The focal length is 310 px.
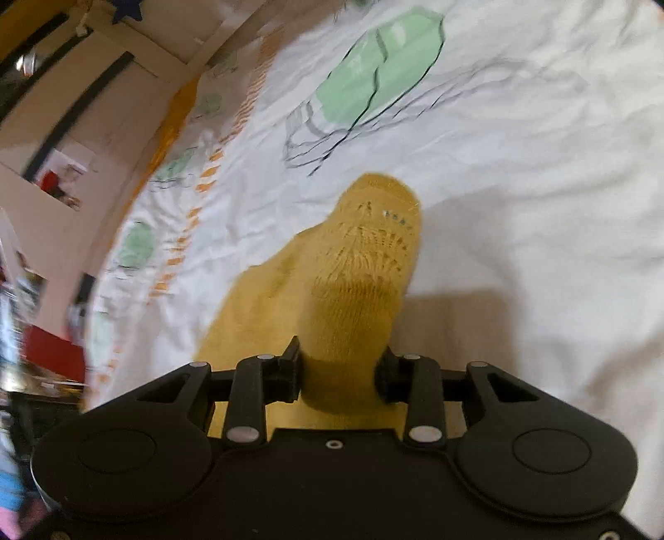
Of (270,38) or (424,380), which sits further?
(270,38)

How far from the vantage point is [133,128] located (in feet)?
2.890

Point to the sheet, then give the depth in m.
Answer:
(518, 207), 0.143 m

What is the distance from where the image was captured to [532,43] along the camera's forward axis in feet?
0.582

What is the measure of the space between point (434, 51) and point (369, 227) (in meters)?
0.286

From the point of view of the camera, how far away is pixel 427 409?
65 mm

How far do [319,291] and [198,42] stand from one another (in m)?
1.407

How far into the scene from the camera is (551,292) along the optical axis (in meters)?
0.113

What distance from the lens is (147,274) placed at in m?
0.556

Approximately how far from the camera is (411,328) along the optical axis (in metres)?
0.159

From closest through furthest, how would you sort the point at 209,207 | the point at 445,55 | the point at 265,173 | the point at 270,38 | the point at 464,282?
the point at 464,282 → the point at 445,55 → the point at 265,173 → the point at 209,207 → the point at 270,38

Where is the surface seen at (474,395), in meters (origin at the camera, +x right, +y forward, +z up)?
(0.037, 0.072, -0.033)

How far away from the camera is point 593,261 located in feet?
0.336

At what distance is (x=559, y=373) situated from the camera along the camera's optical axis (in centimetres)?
9.6

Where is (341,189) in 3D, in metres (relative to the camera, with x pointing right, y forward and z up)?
(0.005, 0.276, 0.073)

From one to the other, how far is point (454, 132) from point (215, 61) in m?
1.297

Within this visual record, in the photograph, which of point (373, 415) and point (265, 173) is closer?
point (373, 415)

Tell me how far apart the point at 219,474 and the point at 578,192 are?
0.602 ft
